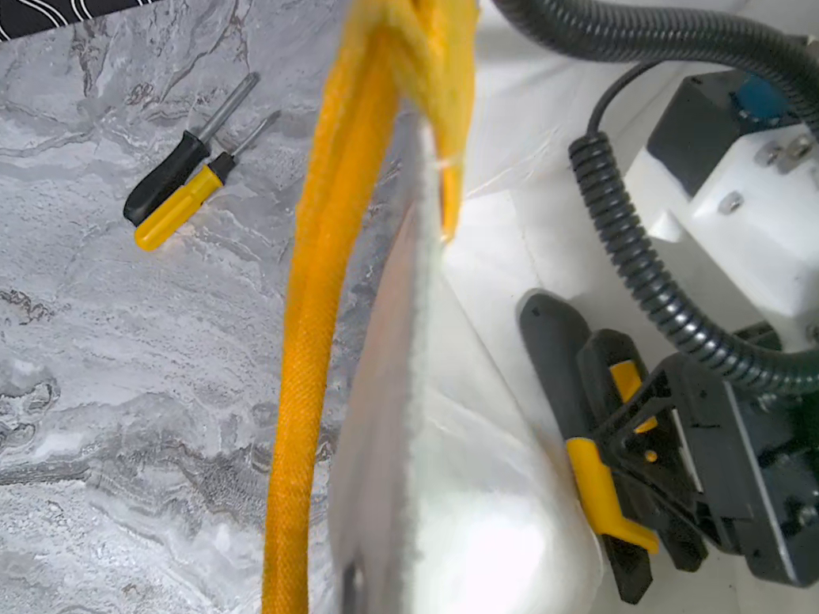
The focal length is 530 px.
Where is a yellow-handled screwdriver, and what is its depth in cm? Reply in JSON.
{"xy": [187, 199], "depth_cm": 38.7}
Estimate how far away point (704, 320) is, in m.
0.139
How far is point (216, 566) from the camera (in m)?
0.334
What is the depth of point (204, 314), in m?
0.379
